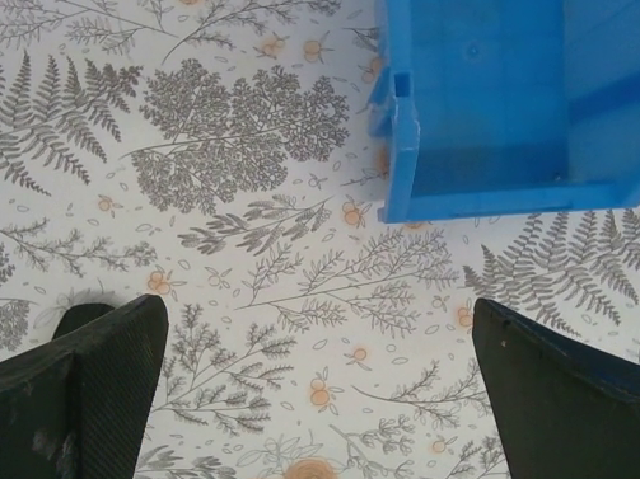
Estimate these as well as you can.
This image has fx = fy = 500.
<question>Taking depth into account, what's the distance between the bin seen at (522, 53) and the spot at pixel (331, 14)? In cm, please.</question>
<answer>Approx. 13.5 cm</answer>
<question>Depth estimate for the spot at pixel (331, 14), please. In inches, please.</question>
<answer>Approx. 13.7 in</answer>
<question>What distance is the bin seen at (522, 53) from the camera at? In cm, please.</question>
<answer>Approx. 34.7 cm</answer>
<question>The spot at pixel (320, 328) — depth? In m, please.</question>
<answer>Approx. 0.357 m</answer>
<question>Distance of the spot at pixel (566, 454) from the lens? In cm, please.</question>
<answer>Approx. 9.6 cm</answer>
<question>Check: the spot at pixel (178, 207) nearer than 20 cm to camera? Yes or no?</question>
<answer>No</answer>
